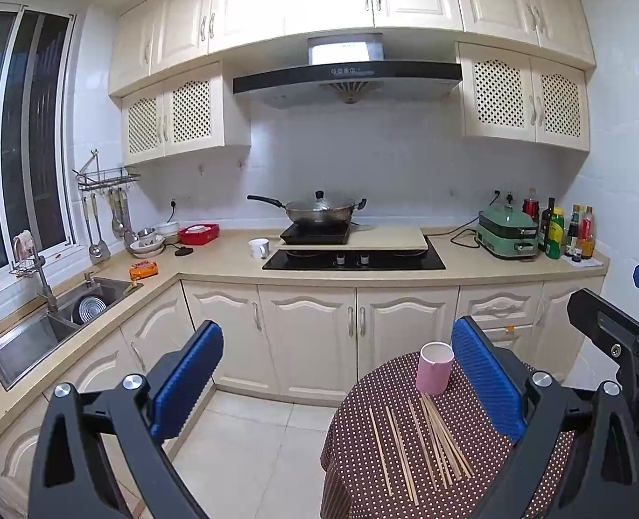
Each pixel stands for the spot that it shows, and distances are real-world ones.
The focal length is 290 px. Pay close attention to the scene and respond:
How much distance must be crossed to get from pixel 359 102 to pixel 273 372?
1.430 meters

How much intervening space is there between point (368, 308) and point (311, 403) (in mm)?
673

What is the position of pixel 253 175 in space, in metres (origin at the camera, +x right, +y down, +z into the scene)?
(-0.385, -0.476, 1.579)

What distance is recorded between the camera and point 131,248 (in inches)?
54.57

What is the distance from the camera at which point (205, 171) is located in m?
1.621

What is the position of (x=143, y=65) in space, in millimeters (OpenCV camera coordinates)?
(-948, -980, 1031)

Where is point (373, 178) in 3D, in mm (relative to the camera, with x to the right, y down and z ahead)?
(282, -429, 1461)

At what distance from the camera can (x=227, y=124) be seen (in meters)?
1.225

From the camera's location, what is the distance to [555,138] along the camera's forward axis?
0.906m

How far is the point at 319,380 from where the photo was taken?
1293 millimetres

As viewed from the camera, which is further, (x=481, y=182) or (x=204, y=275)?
(x=481, y=182)

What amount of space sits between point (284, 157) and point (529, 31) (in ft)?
4.664

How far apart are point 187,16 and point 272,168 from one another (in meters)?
0.993

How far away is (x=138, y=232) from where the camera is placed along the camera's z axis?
143.2 cm

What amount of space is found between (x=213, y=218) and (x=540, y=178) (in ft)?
6.555

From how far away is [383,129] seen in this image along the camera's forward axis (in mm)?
1355

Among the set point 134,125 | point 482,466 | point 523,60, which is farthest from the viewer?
point 134,125

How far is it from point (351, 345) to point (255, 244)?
0.614m

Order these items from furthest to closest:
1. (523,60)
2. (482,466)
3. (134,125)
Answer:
(134,125) → (523,60) → (482,466)

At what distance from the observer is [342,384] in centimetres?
127.8

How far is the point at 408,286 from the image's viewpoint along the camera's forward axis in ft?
3.387

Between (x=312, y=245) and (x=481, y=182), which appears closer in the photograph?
(x=312, y=245)

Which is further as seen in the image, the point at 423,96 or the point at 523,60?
the point at 423,96
